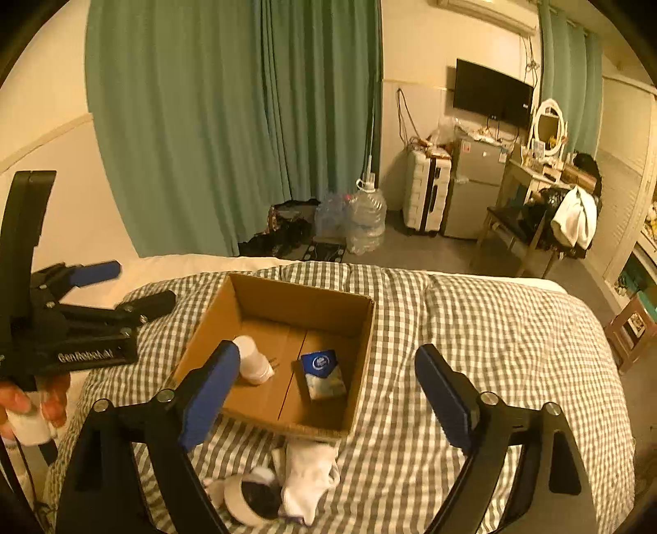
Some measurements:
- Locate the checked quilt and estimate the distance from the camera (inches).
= x=493, y=329, 15.7 in
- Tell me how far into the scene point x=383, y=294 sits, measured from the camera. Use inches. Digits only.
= 18.2
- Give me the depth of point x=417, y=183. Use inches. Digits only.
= 62.6
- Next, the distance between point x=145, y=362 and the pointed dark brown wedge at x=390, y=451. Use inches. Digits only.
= No pointed dark brown wedge visible.
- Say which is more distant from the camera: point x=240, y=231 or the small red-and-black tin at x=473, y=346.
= Not visible.
